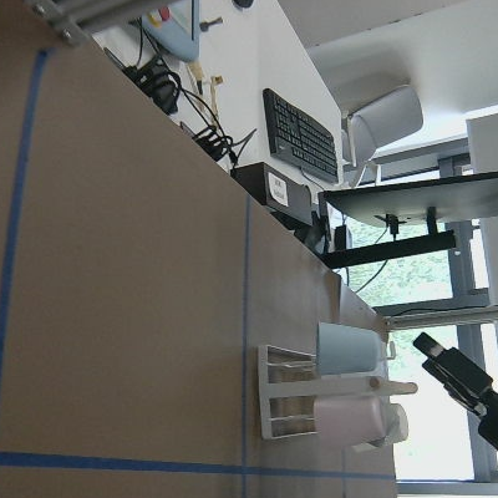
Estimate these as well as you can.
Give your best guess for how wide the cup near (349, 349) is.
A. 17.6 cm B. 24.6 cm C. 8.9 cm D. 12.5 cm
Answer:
C
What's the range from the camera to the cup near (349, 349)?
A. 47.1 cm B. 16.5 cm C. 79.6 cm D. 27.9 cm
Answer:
C
